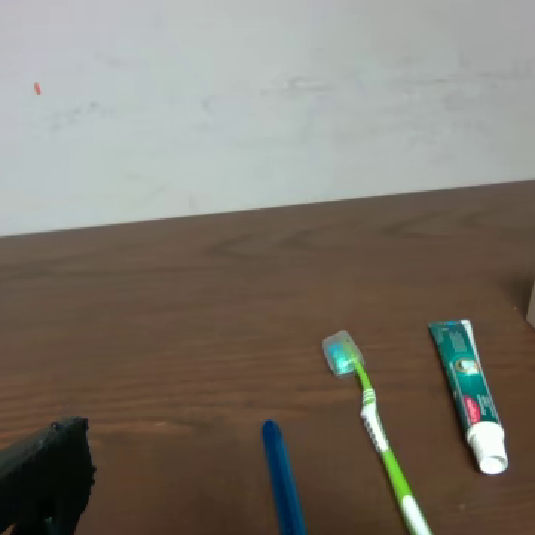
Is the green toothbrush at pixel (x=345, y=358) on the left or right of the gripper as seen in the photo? right
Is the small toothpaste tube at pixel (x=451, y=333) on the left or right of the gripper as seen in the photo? right
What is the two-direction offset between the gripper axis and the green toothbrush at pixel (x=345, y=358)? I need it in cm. right by 2 cm; down by 14 cm
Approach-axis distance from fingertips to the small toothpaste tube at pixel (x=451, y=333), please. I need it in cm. approx. 24 cm
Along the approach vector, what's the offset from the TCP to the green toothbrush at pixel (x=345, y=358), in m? approx. 0.22 m
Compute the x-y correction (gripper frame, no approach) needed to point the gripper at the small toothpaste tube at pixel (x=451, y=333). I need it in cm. right by 11 cm; down by 13 cm
